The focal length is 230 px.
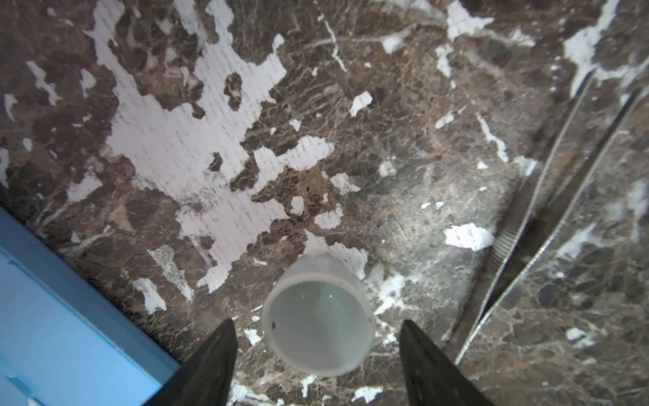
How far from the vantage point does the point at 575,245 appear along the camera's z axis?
11.0 centimetres

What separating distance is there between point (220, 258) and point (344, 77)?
4.26 inches

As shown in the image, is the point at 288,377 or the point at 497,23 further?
the point at 288,377

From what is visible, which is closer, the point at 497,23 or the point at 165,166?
the point at 497,23

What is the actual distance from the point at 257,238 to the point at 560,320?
0.166 meters

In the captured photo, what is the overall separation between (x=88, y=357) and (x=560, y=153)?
283 mm

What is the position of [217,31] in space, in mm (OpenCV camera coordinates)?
(-43, -70, 100)

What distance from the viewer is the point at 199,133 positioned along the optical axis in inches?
4.40

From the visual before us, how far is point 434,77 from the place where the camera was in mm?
97

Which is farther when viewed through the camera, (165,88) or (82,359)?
(82,359)

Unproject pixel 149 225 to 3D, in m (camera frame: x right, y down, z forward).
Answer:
(-0.093, 0.012, 0.127)

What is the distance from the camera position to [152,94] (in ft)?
0.358

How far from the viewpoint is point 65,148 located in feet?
0.393

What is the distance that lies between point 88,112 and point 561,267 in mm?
248

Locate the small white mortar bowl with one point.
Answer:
[318, 337]

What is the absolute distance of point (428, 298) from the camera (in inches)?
4.86

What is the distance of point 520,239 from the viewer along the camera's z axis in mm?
112

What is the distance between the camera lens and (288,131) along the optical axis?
108 millimetres
